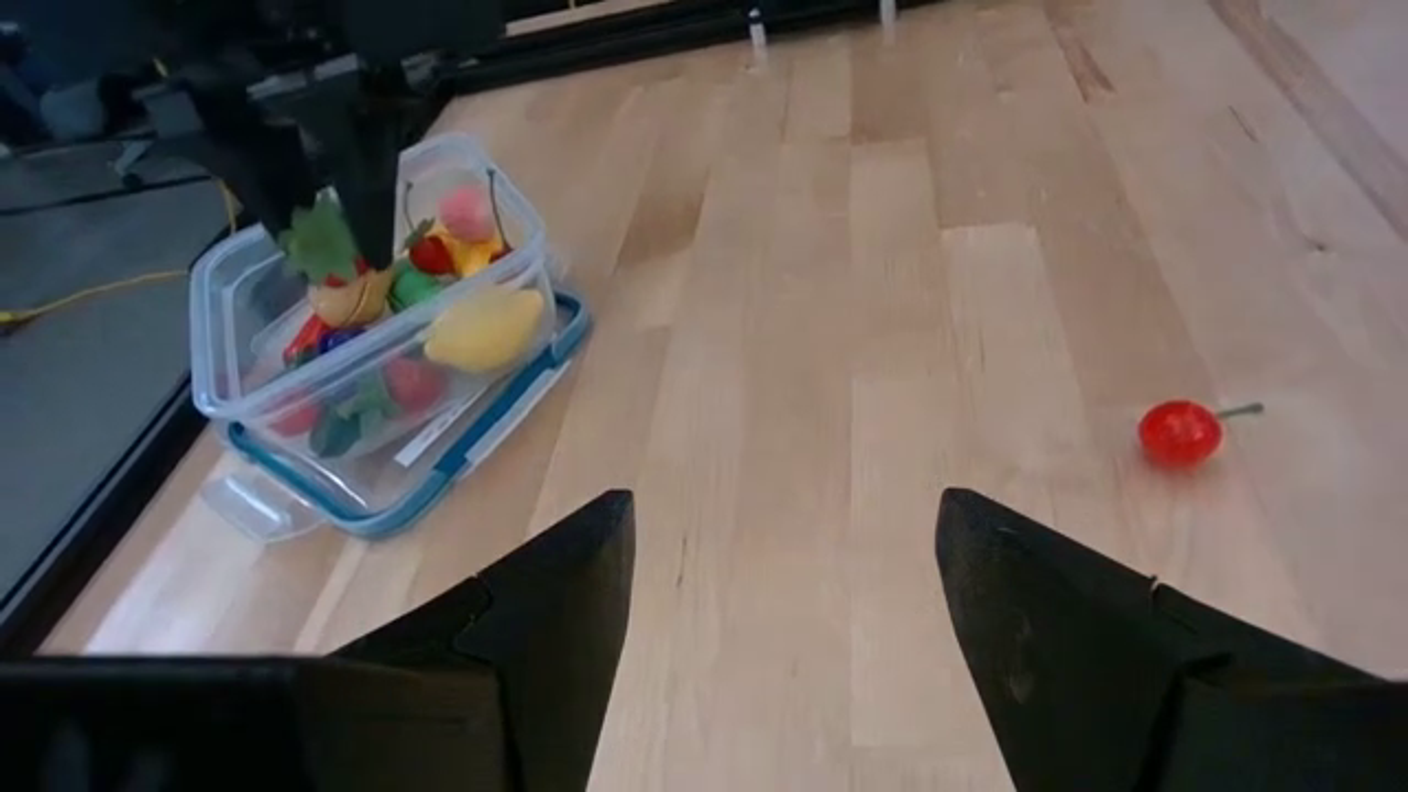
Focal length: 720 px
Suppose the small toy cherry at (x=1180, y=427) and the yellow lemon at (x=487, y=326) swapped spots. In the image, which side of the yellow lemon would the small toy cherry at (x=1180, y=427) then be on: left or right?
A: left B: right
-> A
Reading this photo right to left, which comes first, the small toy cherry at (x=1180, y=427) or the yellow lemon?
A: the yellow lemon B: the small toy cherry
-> B
